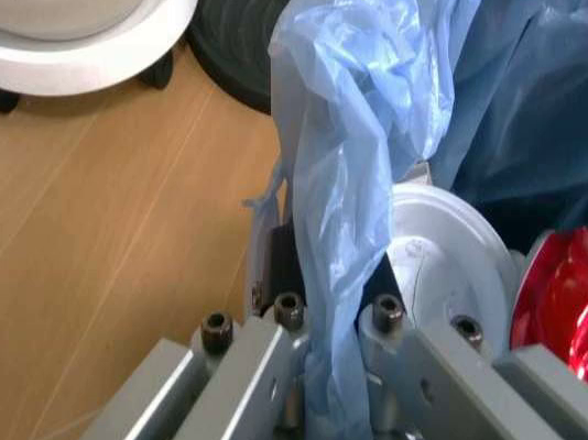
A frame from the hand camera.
Tell me the distance from the camera to pixel (x=107, y=224). A rough figure will do.
approximately 49 centimetres
Tell me the distance from the camera to pixel (x=230, y=250). A rough figure will do.
approximately 51 centimetres
Tell me the distance from the camera to pixel (x=96, y=176). A rough figure will do.
approximately 51 centimetres
Tell me the distance from the camera to pixel (x=257, y=162). A rough figure will do.
approximately 57 centimetres
